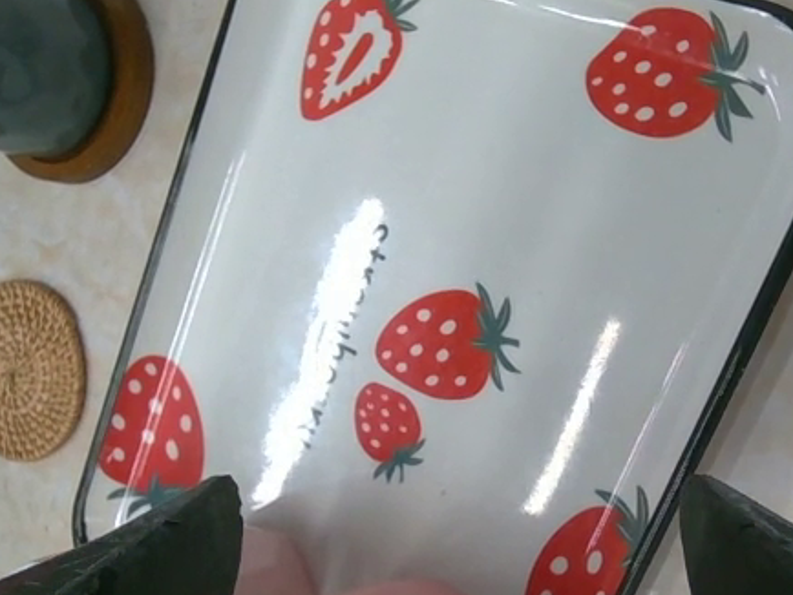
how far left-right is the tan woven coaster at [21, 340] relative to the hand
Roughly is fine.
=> Left: 25 cm
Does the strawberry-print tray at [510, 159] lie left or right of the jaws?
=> Right
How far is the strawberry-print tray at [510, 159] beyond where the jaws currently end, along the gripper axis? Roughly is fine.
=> 19 cm
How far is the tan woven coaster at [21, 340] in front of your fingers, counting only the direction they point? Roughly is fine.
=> 21 cm
